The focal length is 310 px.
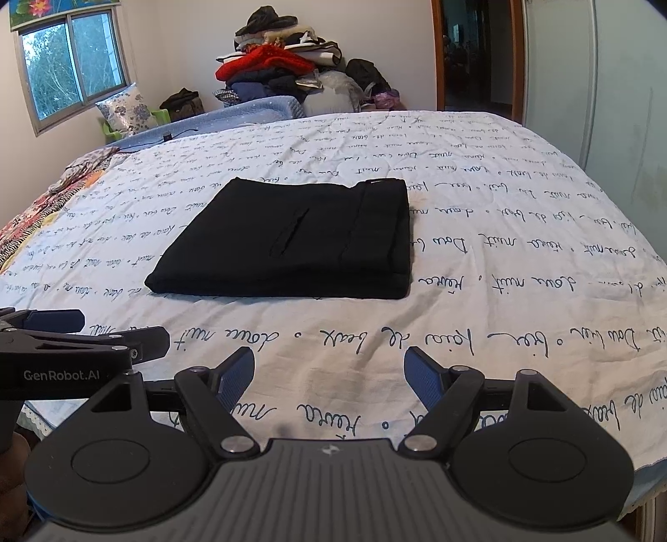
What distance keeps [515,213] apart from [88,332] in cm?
50.6

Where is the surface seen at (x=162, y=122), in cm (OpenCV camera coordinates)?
(-141.9, -134.0, 209.8)

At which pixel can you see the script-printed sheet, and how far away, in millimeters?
(479,233), 302 millimeters

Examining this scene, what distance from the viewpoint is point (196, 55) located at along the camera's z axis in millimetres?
2187

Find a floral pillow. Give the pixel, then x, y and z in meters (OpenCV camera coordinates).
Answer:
(126, 111), at (-1.637, -1.369, 1.827)

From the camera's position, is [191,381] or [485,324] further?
[485,324]

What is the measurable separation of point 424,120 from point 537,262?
556 millimetres

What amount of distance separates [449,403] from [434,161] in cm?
46.8

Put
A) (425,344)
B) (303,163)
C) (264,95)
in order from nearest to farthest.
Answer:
1. (425,344)
2. (303,163)
3. (264,95)

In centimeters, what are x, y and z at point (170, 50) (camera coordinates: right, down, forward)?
(-159.0, -229.0, 213.9)

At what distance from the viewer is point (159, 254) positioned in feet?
1.177

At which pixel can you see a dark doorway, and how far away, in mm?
(475, 54), 2780 mm

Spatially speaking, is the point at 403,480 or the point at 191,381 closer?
the point at 403,480

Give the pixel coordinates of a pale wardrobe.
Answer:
(604, 104)

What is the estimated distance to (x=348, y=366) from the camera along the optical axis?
0.659 ft

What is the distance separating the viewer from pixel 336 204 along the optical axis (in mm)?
336

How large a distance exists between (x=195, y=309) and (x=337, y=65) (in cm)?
242.0

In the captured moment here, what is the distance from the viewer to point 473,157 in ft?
1.516

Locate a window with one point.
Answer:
(72,62)

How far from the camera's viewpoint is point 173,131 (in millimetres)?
1282

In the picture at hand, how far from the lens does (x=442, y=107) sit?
2237 mm

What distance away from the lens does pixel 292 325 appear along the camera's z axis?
239mm

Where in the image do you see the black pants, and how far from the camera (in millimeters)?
(288, 242), 299 millimeters
